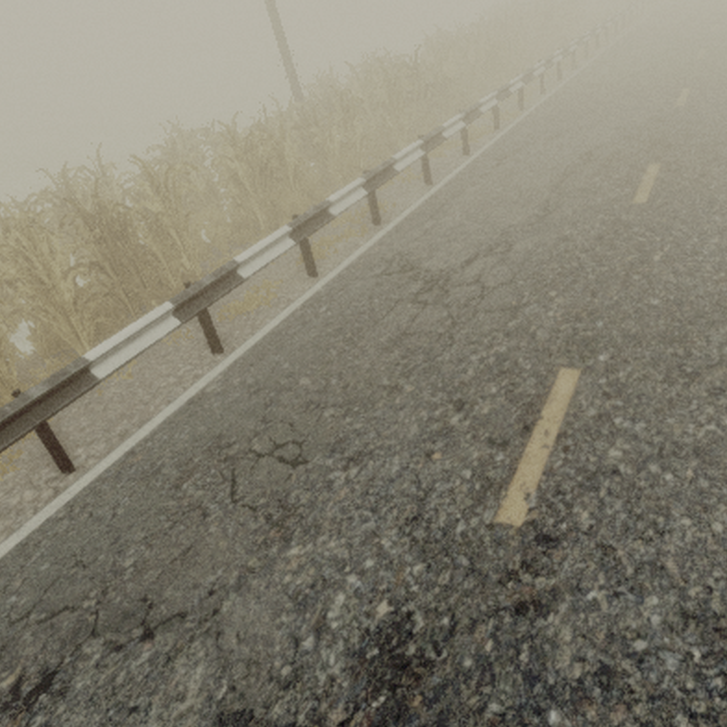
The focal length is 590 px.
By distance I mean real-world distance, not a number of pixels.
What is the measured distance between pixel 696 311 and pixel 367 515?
3.65 metres

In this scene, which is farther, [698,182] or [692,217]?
[698,182]

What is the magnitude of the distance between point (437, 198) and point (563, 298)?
4500 millimetres

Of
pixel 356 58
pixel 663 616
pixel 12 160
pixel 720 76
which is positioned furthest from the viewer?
pixel 356 58

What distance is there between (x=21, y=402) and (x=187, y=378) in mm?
1893

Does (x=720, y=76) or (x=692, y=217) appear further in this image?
(x=720, y=76)

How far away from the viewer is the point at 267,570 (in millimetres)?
3940

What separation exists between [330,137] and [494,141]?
3.56 meters

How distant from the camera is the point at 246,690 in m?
3.29

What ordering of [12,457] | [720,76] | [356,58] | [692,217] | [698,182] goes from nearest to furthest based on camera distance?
[12,457]
[692,217]
[698,182]
[720,76]
[356,58]

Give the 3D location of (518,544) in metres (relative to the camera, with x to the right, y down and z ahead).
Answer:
(0.97, 1.11, 3.60)

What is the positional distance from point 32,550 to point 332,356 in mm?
2923

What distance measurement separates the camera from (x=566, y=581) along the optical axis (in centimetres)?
332

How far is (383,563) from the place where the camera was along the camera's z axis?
3.75 meters

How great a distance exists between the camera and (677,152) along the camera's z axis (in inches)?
361

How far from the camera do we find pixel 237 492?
15.3 ft

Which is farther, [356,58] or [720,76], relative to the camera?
[356,58]

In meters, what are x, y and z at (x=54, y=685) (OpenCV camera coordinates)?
(-1.73, 1.83, 3.67)

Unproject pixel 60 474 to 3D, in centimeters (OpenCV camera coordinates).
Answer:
(-272, 100, 579)

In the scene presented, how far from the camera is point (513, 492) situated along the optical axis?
396cm

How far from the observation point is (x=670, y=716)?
2644mm
